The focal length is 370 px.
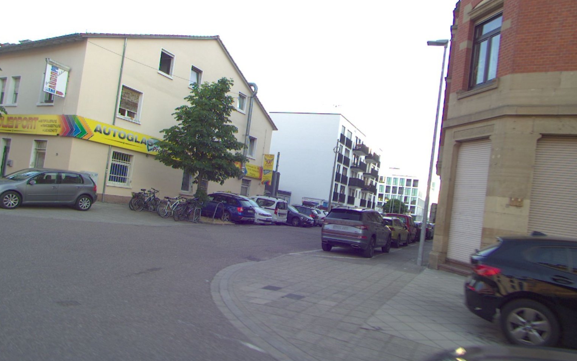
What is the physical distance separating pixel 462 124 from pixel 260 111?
22.5 metres

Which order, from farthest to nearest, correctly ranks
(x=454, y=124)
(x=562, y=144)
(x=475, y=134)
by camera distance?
(x=454, y=124) → (x=475, y=134) → (x=562, y=144)

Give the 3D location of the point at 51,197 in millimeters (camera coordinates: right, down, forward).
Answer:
(-8858, 601, 13663)

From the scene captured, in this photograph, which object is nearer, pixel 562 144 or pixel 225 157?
pixel 562 144

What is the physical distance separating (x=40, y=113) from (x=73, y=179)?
6422 mm

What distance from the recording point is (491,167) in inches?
390

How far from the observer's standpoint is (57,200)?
13874mm

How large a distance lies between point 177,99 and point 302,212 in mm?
12271

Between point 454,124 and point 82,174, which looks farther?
point 82,174

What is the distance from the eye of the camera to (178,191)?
24.1m

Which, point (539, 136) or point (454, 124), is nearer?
point (539, 136)

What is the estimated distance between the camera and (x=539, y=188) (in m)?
9.34

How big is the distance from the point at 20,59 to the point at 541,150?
25465mm

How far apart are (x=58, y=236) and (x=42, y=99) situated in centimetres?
1448

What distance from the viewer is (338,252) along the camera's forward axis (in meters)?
13.8

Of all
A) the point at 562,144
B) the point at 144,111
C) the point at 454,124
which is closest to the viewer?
the point at 562,144

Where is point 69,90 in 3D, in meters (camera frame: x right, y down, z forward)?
(-10.93, -4.31, 18.37)

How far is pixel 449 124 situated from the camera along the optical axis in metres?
11.5

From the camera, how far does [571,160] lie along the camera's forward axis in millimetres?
9097

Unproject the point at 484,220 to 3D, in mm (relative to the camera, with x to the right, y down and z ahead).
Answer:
(5217, 1020, 9833)

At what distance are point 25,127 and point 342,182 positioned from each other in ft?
149

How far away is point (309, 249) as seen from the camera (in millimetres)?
14224

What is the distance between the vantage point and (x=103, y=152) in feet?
63.3
